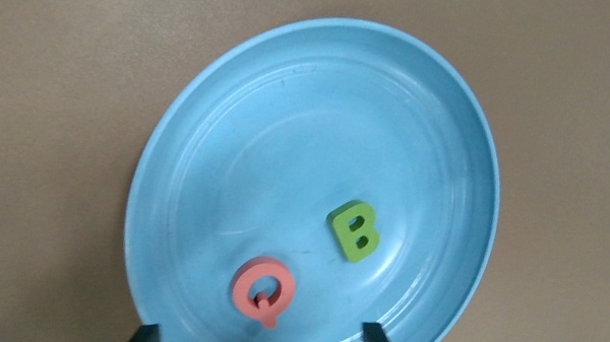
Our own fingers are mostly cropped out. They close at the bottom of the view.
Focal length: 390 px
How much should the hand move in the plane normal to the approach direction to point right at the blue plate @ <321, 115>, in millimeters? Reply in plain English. The alignment correction needed for the blue plate @ <321, 115> in the end effector's frame is 29 millimeters to the right and 94 millimeters up.
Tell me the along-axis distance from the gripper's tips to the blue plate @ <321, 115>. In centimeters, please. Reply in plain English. Projected onto the approach axis, the distance from the fingertips to the blue plate @ <321, 115> comes to 5 centimeters.
